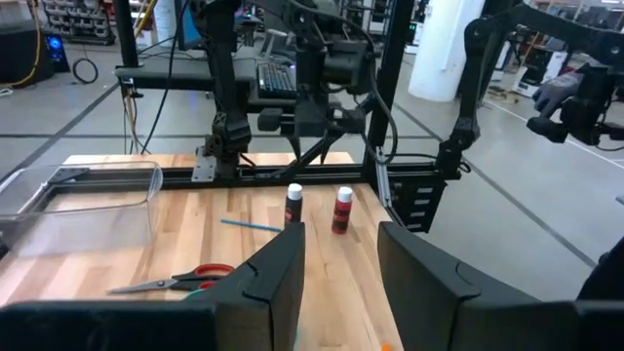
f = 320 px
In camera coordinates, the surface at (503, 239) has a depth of 6.7 feet.
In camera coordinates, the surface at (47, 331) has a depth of 0.1 feet.
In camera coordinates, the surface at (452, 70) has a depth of 13.4 feet.
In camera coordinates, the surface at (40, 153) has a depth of 8.2 feet.
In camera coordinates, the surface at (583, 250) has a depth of 6.7 feet.
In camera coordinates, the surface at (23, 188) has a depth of 2.1 feet.
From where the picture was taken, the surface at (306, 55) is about 1.6 feet away.
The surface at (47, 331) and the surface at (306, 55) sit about 1.7 feet from each other.
